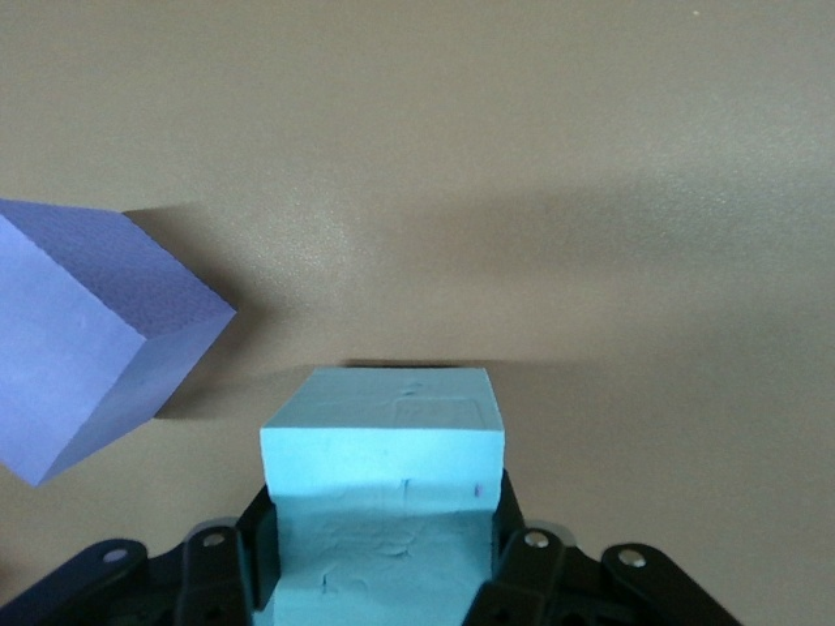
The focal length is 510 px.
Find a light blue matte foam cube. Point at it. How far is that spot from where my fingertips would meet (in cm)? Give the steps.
Where the fingertips would meet: pixel (389, 509), depth ≈ 16.4 cm
Light blue matte foam cube: pixel (384, 463), depth ≈ 12.5 cm
Forward = object depth - fingertip depth = 12.5 - 16.4 = -3.9 cm
Right of the fingertips ≈ 0.1 cm
Down from the fingertips ≈ -2.6 cm
Straight-line distance = sqrt(forward^2 + right^2 + down^2) = sqrt((-3.9)^2 + 0.1^2 + (-2.6)^2) = 4.7 cm
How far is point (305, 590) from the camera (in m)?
0.132
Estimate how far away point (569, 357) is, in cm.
19.2
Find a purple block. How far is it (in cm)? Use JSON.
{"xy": [108, 322], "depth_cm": 14.0}
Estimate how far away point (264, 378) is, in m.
0.201
